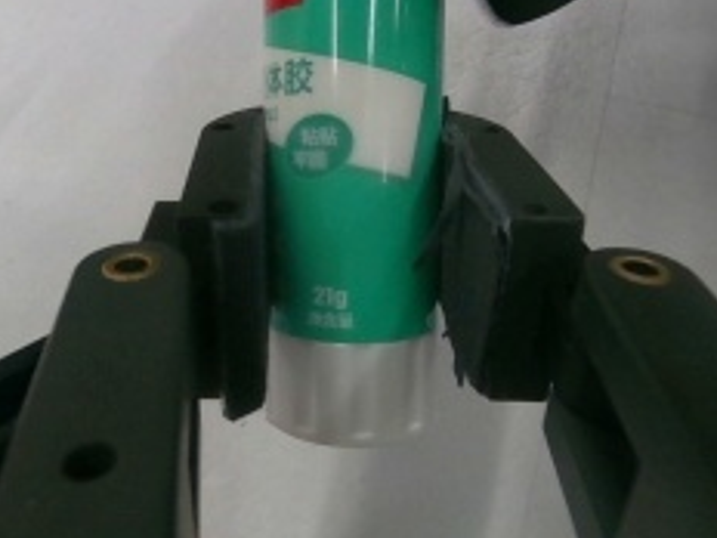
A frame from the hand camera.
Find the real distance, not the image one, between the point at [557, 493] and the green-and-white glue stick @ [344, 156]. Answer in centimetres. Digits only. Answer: 9.8
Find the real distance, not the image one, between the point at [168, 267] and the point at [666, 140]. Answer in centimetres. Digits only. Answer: 17.4
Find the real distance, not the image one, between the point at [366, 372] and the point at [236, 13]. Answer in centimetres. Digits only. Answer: 18.4
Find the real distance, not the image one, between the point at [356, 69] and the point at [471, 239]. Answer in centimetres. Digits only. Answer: 2.6
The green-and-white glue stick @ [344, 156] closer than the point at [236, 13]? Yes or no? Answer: Yes
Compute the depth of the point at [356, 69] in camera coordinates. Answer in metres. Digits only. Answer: 0.083
